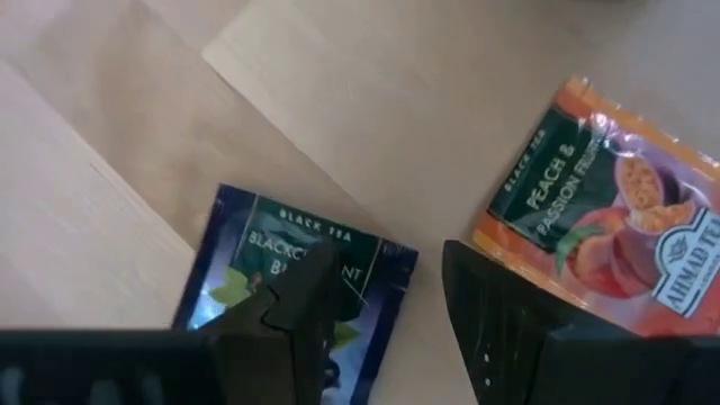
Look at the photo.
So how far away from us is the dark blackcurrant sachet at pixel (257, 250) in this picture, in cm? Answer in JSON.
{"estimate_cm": 11.5}

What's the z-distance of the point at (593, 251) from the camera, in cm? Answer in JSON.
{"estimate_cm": 11.1}

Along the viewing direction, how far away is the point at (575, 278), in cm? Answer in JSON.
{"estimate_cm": 11.1}

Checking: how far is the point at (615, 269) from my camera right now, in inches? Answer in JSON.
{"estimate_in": 4.3}

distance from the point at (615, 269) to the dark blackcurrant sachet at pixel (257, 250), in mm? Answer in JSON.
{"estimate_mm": 110}

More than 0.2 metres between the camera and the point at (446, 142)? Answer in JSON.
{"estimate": false}

